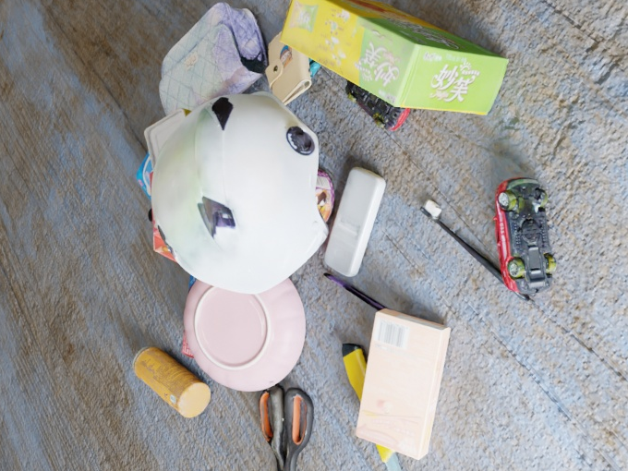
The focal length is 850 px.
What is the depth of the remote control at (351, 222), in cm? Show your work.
Edges: (370, 170), (337, 273)
Real size across the view ≈ 13.7 cm
Size in the image = √((370 - 337)² + (273 - 170)²) = 108 px
Depth = focal length × real size / size in the image = 850 × 13.7 / 108 = 107.8 cm
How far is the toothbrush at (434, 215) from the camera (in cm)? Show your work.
Edges: (424, 202), (502, 280)
Real size across the view ≈ 12.2 cm
Size in the image = √((502 - 424)² + (280 - 202)²) = 110 px
Depth = focal length × real size / size in the image = 850 × 12.2 / 110 = 94.3 cm
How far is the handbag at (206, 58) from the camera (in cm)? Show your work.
Edges: (159, 83), (266, 48)
Real size across the view ≈ 16.9 cm
Size in the image = √((266 - 159)² + (83 - 48)²) = 113 px
Depth = focal length × real size / size in the image = 850 × 16.9 / 113 = 127.1 cm
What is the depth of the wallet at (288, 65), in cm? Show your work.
Edges: (280, 33), (280, 100)
Real size across the view ≈ 9.2 cm
Size in the image = 100 - 33 = 67 px
Depth = focal length × real size / size in the image = 850 × 9.2 / 67 = 116.7 cm
